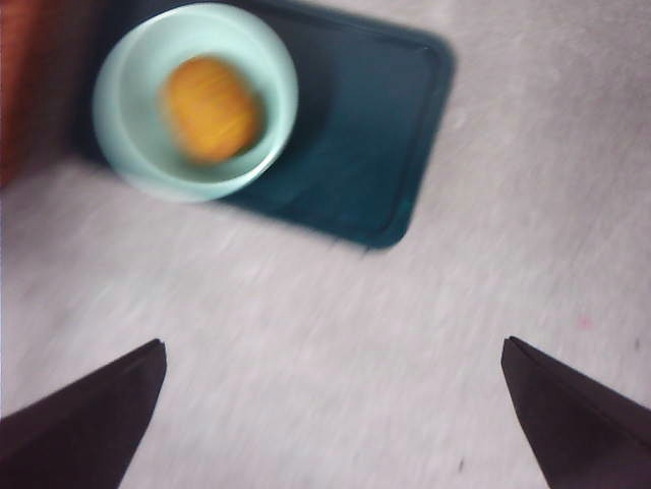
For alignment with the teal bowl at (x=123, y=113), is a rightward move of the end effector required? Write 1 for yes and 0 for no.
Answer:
0
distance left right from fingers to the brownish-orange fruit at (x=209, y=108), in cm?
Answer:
left: 8.3 centimetres
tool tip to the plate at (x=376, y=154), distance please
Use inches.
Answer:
9.3 inches
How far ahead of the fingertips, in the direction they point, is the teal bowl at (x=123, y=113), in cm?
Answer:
21.1 centimetres
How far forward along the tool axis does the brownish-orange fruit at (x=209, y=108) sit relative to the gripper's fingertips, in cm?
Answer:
21.3 centimetres
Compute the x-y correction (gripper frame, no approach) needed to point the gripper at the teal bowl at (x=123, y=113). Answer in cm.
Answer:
left: 13.9 centimetres and up: 4.2 centimetres
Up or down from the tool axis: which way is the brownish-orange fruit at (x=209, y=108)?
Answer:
up
